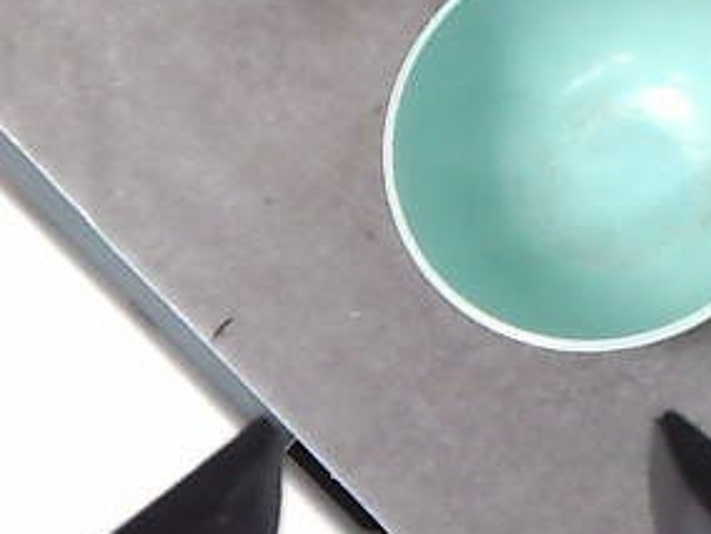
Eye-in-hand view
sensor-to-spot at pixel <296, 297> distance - 39cm
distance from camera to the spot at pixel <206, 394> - 39cm
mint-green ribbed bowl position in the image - <604, 139>
